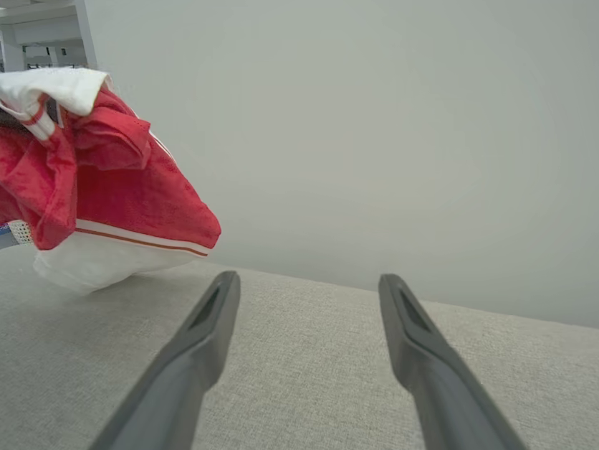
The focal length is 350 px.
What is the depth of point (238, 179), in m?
0.659
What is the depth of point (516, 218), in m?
0.500
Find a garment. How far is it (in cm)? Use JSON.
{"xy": [96, 187], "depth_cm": 27.8}
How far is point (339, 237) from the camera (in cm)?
62.5
